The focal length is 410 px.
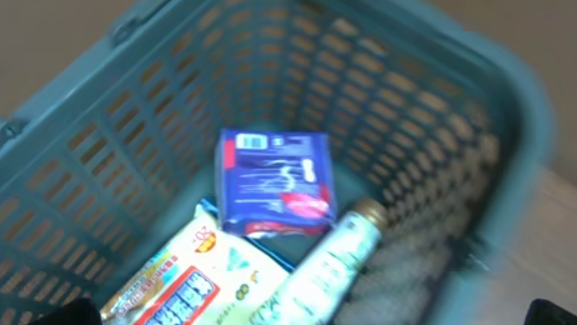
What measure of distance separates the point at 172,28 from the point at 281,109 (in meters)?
0.21

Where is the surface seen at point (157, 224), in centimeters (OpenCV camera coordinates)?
(-15.1, 7.2, 47.6)

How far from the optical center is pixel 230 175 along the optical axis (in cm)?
45.2

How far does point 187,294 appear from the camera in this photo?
1.392 feet

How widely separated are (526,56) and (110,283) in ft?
1.93

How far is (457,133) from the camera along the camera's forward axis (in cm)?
36.3

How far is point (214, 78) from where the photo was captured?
0.42 m

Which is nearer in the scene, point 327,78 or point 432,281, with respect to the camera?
point 432,281

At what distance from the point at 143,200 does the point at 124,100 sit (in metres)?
0.14

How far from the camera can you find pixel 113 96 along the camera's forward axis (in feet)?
1.02

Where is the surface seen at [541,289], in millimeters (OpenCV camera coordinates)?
(340, 170, 523)

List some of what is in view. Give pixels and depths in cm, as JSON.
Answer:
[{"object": "basket", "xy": [503, 83], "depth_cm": 30.8}]

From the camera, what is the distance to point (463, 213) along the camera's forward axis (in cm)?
29.6

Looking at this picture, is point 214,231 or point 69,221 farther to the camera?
point 214,231

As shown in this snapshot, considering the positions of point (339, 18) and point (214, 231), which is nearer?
point (339, 18)

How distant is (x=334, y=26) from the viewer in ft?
1.23

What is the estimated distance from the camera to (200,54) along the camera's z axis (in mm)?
375

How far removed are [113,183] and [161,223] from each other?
0.12 metres
